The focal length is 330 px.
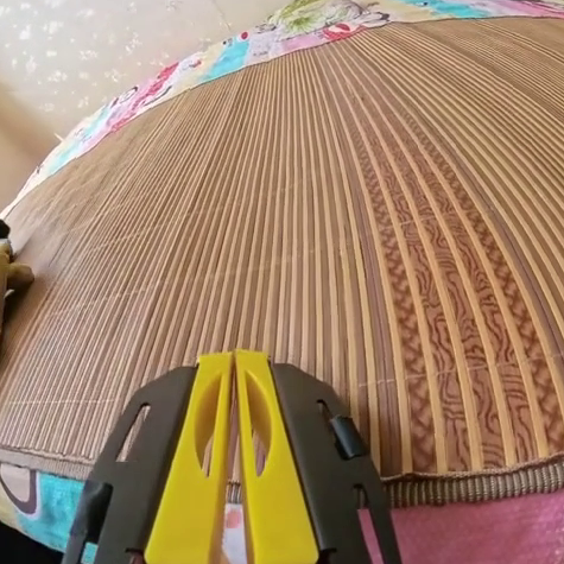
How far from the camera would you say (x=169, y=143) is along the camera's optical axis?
608 mm

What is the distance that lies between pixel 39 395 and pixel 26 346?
11.6 cm

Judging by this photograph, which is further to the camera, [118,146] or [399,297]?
[118,146]

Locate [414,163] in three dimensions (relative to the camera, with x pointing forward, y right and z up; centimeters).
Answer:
(29.7, 12.3, 11.3)

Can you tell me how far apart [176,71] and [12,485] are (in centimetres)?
168.8

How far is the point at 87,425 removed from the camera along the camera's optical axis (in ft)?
0.70

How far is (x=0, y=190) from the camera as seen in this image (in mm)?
1587

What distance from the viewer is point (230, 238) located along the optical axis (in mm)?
311

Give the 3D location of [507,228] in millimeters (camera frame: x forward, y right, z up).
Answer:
(213, 160, 46)

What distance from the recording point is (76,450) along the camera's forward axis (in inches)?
7.91

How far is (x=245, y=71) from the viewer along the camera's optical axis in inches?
31.72

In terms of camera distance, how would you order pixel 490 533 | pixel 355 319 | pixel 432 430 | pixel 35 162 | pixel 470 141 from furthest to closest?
pixel 35 162, pixel 470 141, pixel 355 319, pixel 432 430, pixel 490 533

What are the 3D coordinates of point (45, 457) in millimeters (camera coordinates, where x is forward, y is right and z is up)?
(203, -198, -139)

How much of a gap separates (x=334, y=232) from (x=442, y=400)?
6.09 inches

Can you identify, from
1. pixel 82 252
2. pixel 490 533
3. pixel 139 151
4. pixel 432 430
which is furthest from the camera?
pixel 139 151

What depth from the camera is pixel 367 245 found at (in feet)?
0.80

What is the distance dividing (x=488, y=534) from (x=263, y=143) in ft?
1.54

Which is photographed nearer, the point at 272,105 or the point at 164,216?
the point at 164,216

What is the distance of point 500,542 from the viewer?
0.10 meters

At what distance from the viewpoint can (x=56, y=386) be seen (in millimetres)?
259

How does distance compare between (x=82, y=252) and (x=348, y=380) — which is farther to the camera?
(x=82, y=252)

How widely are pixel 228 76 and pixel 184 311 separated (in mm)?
825

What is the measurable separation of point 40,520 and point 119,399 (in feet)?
0.47
